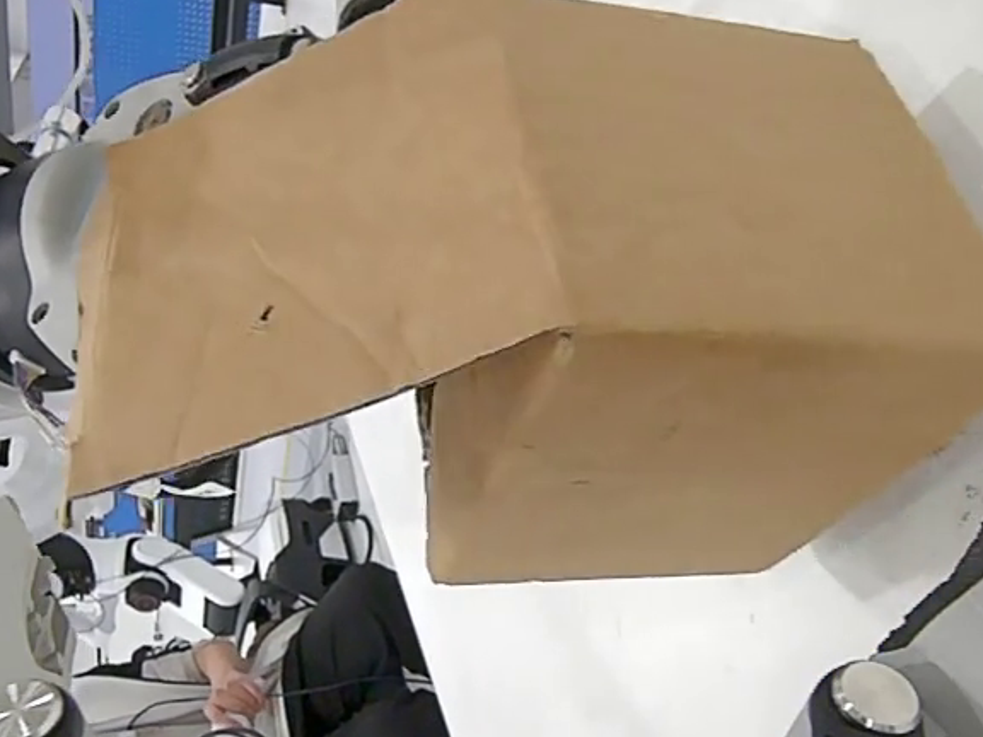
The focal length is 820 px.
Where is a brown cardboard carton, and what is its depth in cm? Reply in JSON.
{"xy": [693, 287], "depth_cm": 11.2}
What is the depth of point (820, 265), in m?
0.122
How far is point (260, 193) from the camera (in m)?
0.129
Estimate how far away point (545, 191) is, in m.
0.114
